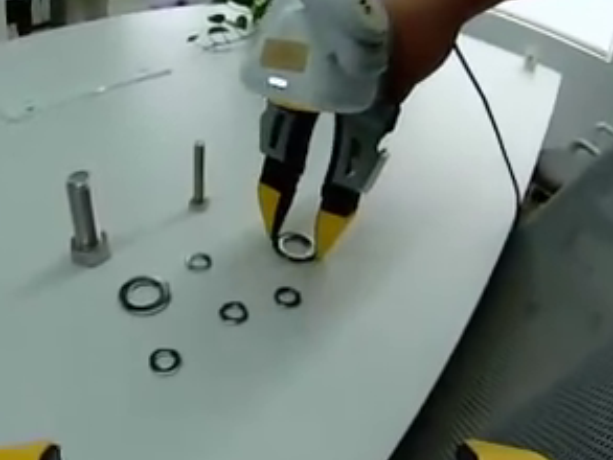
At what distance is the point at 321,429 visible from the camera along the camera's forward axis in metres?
0.226

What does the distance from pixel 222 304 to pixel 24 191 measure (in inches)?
9.33

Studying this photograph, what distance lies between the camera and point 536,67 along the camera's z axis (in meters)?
1.614

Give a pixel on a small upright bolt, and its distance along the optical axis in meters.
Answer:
[197,172], 0.357 meters

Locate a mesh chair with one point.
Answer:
(578, 377)

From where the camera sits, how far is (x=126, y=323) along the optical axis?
0.849 feet

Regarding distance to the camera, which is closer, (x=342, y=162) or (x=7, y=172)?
(x=342, y=162)

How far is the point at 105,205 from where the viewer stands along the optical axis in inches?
14.10

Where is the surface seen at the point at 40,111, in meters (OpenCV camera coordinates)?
(-0.356, -0.170, 0.513)

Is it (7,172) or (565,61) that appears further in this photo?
(565,61)

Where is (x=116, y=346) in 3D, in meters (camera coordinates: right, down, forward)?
(-0.114, 0.070, 0.243)

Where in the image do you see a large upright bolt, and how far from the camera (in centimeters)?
(84,216), 27.7 centimeters

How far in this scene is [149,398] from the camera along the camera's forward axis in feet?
0.722

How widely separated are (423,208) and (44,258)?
1.164 ft

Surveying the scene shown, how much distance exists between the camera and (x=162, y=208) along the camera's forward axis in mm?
368

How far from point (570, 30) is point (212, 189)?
2.575 m

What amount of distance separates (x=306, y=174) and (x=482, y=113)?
1.713ft

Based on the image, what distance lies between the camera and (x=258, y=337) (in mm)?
272

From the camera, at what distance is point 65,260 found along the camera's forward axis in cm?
29.4

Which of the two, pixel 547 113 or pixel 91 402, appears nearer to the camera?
pixel 91 402
